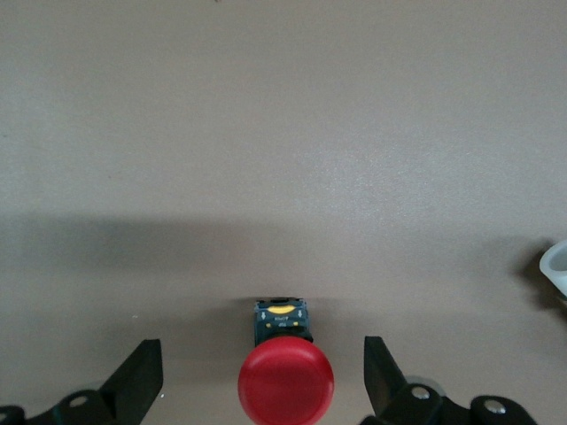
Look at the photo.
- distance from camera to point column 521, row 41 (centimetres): 22
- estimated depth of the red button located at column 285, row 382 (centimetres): 14
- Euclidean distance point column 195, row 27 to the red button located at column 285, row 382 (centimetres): 20
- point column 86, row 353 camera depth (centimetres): 20
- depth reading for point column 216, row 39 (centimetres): 20
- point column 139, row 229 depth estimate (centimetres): 20
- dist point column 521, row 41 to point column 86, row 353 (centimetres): 33
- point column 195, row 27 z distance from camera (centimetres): 20
